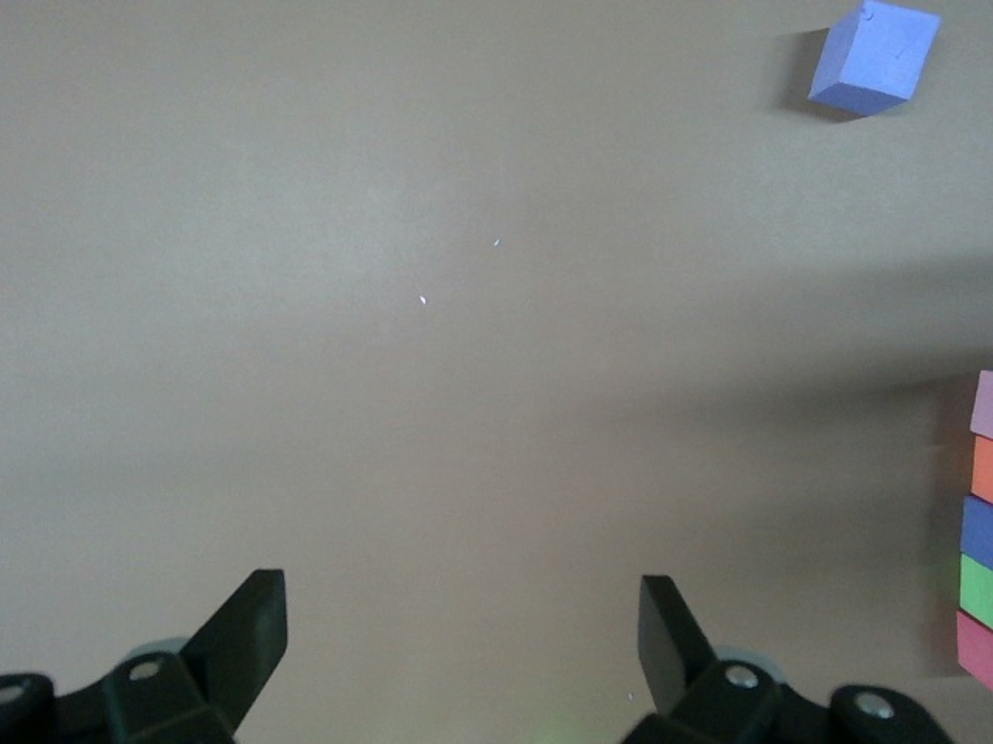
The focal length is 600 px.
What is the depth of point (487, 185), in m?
0.559
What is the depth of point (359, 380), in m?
0.601
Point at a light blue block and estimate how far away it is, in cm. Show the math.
Position in the image: (874, 55)
Opposite edges: (825, 42), (921, 73)
Apparent size = √((921 - 825)² + (73 - 42)²) = 101 px
True size ≈ 8.0 cm
Depth = focal length · true size / apparent size = 600 · 8.0 / 101 = 47.5 cm
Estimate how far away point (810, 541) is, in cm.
61.0
